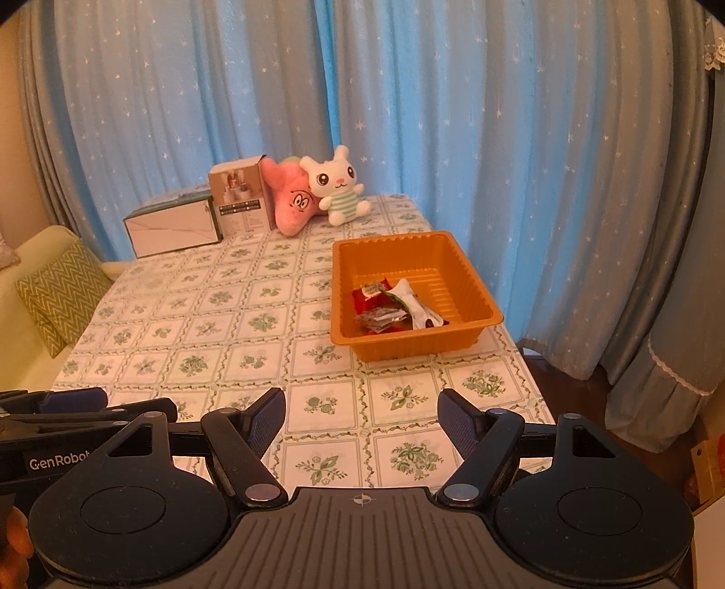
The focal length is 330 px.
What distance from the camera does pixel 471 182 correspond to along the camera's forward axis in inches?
37.66

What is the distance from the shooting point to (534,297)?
1.198m

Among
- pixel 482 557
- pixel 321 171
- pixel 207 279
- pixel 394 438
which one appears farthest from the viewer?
pixel 321 171

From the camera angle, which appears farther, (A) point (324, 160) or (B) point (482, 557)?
(A) point (324, 160)

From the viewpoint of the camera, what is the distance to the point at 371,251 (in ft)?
1.966

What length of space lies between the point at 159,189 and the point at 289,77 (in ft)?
2.274

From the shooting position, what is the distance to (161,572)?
1.28 inches

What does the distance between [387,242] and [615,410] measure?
3.869 ft

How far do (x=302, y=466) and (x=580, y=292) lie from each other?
1.167m

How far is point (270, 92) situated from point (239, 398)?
88.3 cm

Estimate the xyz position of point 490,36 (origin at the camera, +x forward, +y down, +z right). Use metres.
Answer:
(0.639, -0.753, 0.352)

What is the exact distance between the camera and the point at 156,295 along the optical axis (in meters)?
0.637

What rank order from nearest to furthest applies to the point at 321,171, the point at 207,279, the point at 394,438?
1. the point at 394,438
2. the point at 207,279
3. the point at 321,171

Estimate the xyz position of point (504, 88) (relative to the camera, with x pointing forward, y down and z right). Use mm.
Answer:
(716, -614, 389)

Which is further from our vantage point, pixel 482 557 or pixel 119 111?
pixel 119 111

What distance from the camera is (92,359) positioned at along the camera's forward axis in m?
0.488

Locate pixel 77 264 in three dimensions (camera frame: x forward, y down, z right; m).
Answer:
(1.084, -0.213, -1.230)

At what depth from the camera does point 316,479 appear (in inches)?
12.67

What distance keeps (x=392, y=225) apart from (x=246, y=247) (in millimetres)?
348

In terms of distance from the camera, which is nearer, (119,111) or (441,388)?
(441,388)

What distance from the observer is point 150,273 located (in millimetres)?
719

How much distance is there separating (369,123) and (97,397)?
0.905 m

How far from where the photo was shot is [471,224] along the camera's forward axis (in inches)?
41.08
